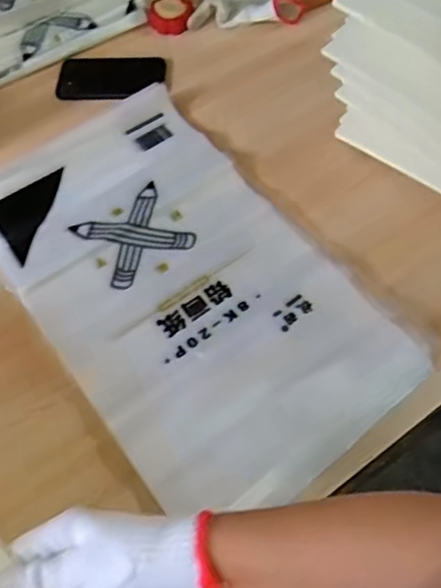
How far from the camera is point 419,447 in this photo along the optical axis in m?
1.343

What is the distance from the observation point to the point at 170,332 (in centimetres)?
63.6

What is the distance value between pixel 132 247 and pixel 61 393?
0.581 feet

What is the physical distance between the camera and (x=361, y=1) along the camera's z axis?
57.3 cm

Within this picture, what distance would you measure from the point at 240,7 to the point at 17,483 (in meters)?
0.679

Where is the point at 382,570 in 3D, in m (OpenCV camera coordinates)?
(0.097, 0.166, 0.379)

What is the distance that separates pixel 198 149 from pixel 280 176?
114mm

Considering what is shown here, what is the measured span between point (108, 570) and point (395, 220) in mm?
467

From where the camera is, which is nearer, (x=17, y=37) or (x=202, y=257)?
(x=202, y=257)

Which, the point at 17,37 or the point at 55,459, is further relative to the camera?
the point at 17,37

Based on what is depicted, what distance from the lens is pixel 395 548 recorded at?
375 mm

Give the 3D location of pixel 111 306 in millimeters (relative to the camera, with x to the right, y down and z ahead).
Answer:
(-116, 13, 647)

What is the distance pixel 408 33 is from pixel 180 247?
316 millimetres

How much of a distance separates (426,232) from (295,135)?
236 millimetres

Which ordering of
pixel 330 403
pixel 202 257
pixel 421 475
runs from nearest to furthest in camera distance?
pixel 330 403
pixel 202 257
pixel 421 475

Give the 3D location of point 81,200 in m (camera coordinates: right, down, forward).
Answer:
(-0.163, -0.109, 0.703)

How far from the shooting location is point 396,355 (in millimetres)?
603

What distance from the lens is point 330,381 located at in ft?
1.993

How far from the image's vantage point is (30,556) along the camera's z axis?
1.380ft

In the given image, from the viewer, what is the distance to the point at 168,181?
2.342ft

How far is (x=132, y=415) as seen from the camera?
0.594m

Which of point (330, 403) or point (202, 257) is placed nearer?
point (330, 403)

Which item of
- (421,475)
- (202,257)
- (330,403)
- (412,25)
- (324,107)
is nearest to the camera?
(412,25)
